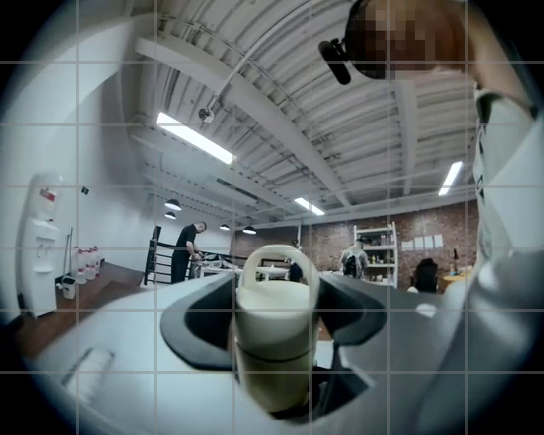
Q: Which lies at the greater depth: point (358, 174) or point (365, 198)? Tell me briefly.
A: Of point (358, 174) and point (365, 198), the one farther from the camera is point (365, 198).
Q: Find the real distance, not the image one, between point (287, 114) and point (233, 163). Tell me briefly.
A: Taking depth into account, point (287, 114) and point (233, 163) are 1.66 m apart.
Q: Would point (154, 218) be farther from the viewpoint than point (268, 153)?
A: Yes.
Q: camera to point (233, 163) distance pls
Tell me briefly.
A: Point (233, 163) appears at a camera distance of 2.74 m.
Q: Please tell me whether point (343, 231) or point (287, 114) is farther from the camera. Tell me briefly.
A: Seen from the camera, of point (343, 231) and point (287, 114) the further one is point (343, 231).
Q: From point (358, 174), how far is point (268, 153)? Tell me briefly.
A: The direct distance between point (358, 174) and point (268, 153) works out to 2.05 m.
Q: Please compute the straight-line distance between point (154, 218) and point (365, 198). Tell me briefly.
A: A straight line from point (154, 218) to point (365, 198) would be 7.98 m long.
